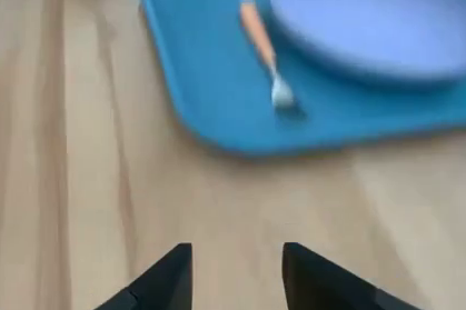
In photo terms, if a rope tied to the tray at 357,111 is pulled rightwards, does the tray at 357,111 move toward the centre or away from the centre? away from the centre
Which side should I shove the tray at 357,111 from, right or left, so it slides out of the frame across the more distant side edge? right
